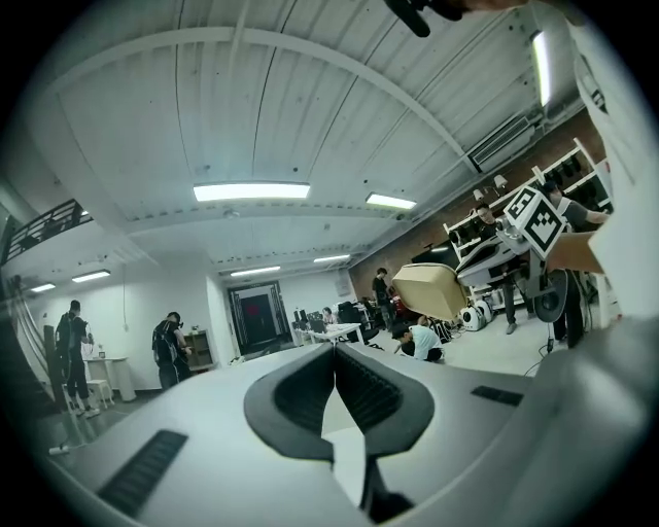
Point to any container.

431,290

